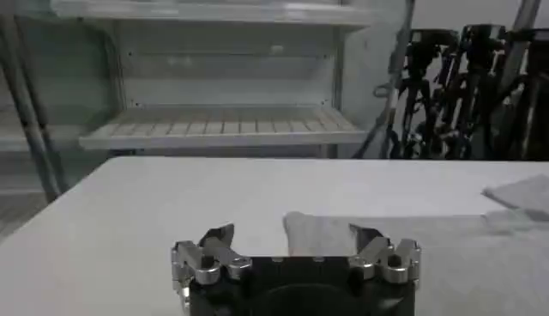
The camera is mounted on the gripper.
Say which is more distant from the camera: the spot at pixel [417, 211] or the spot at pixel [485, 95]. The spot at pixel [485, 95].
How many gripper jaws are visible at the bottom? Two jaws.
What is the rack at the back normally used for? It is normally used for storing things on its shelves.
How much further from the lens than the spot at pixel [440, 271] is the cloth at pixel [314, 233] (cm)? 5.8 cm.
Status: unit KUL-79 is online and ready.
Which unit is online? The unit online is KUL-79.
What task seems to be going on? The gripper seems to be about to handle the grey fabric on the white table.
